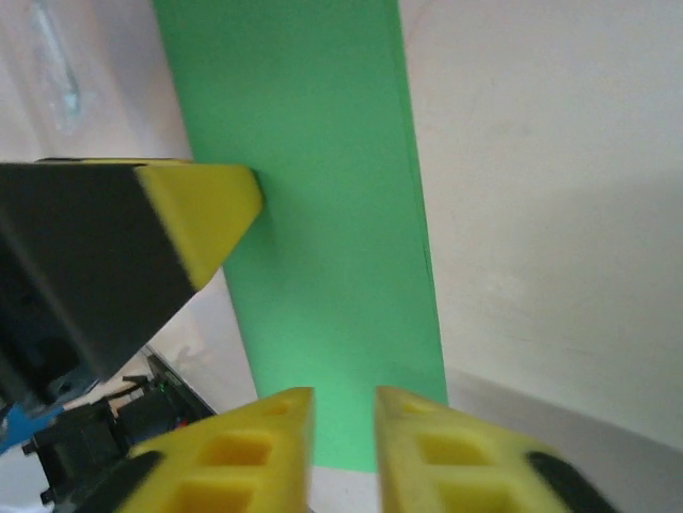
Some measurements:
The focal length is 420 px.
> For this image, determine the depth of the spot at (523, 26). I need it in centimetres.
about 7.3 cm
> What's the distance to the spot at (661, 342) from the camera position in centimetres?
about 7.4 cm
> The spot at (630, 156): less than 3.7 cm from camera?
no
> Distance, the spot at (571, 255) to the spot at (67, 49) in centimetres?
about 39.8 cm
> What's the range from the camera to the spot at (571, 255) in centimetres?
about 8.1 cm
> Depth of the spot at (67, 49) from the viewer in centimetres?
about 33.1 cm
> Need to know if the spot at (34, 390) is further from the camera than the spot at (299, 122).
no
